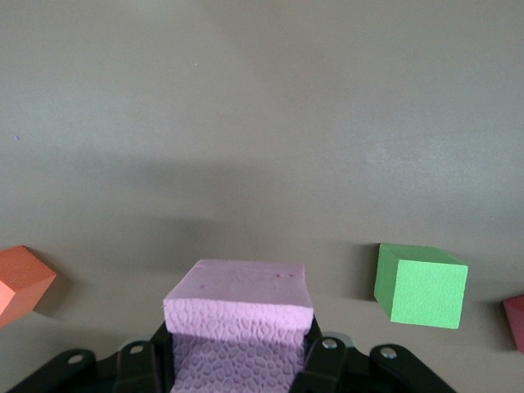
Does the green block near (420, 285) fit in 0.04 m of space side to side? Reply YES or NO.

NO

Next: the pink block near (240, 315) or the green block near (420, 285), which is closer to the camera?

the pink block

